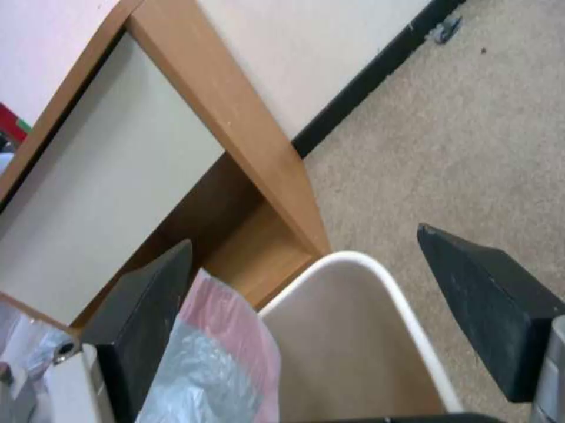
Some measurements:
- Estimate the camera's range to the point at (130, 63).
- Close to 31.4 cm.
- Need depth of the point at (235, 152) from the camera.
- About 39.4 cm from the camera.
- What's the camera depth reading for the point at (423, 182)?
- Close to 51.9 cm.
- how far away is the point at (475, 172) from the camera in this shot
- Close to 46.2 cm.
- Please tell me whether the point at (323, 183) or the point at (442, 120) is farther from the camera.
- The farther one is the point at (323, 183).
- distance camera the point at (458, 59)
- 60.3 cm from the camera.
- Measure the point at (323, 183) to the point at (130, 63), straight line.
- Somewhere around 47.2 cm.
